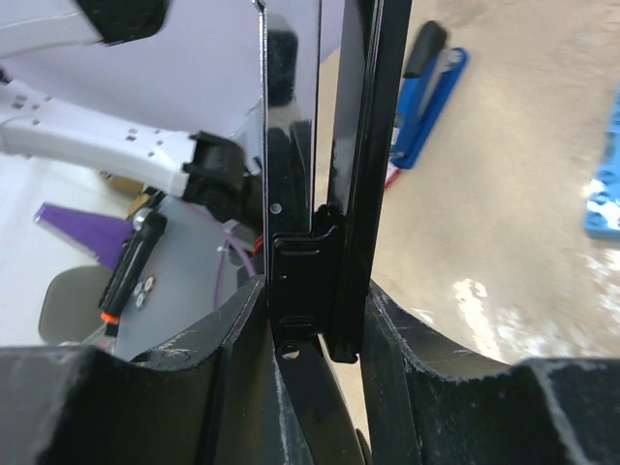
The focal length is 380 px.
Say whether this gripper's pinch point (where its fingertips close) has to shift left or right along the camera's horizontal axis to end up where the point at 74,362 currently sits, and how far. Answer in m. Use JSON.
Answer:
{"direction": "left", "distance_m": 0.020}

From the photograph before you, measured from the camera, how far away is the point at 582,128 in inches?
12.15

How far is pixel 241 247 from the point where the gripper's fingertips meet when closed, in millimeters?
418

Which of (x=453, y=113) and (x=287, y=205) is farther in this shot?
(x=453, y=113)

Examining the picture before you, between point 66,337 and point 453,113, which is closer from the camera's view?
point 453,113

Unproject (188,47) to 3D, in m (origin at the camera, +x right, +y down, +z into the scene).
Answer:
(-0.214, -0.316, 0.627)

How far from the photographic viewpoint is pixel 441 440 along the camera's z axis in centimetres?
5.6

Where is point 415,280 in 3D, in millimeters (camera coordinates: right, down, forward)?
(92, 40, 361)

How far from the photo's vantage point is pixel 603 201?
0.261m

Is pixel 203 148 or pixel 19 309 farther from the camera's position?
pixel 19 309

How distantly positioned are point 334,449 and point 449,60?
1.379 feet

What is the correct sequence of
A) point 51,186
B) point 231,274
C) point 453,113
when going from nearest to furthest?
1. point 453,113
2. point 231,274
3. point 51,186

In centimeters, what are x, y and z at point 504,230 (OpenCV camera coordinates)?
(15.8, -0.7, 32.1)

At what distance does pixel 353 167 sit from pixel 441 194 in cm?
29.7

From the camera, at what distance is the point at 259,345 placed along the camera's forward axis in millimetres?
109

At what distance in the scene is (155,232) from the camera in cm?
78.3

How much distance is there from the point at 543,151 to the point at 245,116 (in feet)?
1.852

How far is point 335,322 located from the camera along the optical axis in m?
0.122

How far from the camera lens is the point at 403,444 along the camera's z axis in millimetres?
70

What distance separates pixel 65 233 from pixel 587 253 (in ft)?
2.880

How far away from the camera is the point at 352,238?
0.368ft

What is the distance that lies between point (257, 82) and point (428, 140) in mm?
405

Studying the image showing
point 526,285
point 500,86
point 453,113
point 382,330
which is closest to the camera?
point 382,330

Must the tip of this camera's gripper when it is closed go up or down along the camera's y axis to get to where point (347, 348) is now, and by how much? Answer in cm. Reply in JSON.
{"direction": "down", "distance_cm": 1.8}

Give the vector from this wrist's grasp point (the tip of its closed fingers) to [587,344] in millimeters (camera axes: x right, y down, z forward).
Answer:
(182, 53, 103)

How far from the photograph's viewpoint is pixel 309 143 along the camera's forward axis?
0.107 m

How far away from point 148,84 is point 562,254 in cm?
67.5
